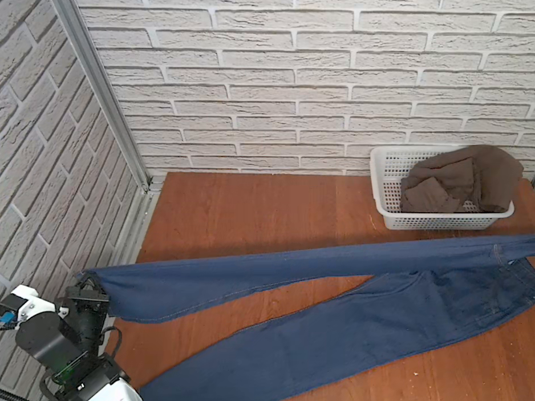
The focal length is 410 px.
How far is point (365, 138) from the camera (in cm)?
117.7
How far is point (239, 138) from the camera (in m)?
1.17
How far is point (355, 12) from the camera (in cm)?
90.5
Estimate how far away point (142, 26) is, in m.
0.93
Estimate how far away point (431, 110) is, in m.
1.11
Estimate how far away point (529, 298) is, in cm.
98.1
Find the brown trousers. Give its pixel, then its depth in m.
(477, 178), 1.139 m
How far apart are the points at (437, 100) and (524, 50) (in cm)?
22.5
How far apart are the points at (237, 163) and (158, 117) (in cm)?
24.9
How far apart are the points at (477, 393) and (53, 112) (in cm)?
105.3
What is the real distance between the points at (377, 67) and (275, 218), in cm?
47.4
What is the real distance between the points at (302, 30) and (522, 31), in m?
0.50
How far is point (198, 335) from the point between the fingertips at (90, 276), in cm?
27.6
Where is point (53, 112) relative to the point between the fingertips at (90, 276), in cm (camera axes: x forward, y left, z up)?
9.5, 13.0, 32.4
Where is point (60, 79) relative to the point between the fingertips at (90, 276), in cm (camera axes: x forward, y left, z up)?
12.3, 13.3, 40.4
